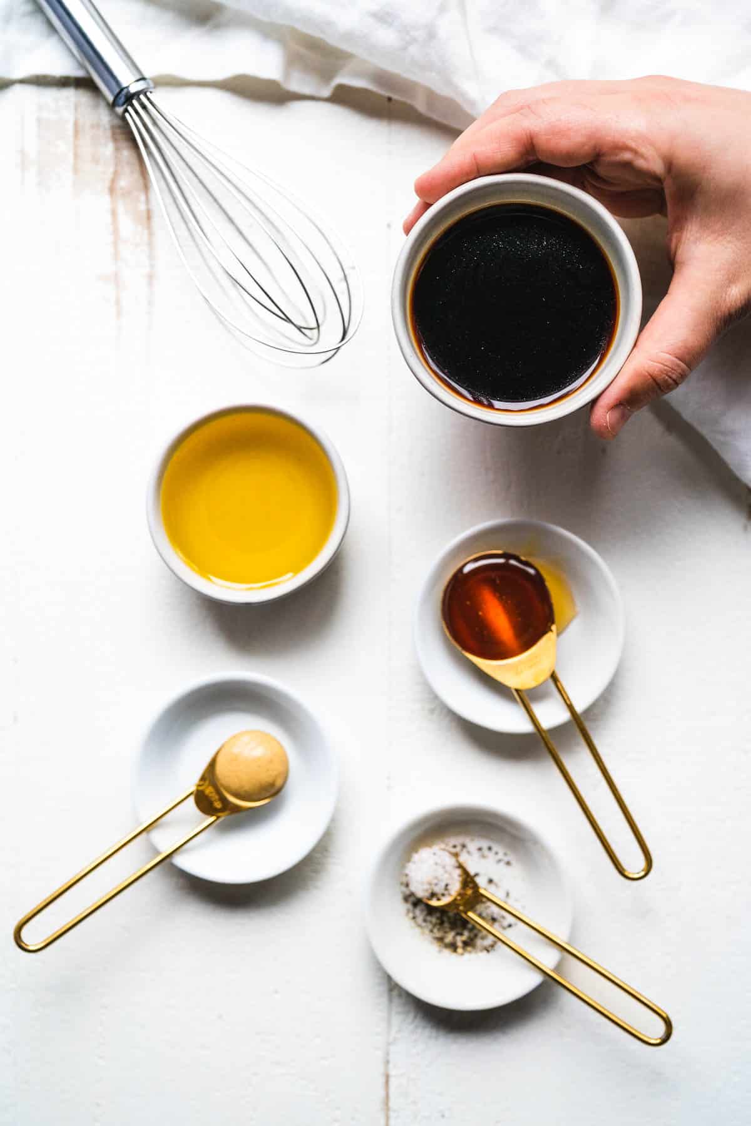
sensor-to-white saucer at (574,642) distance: 0.48 m
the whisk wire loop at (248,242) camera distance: 0.47 m
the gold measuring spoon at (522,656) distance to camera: 0.46 m
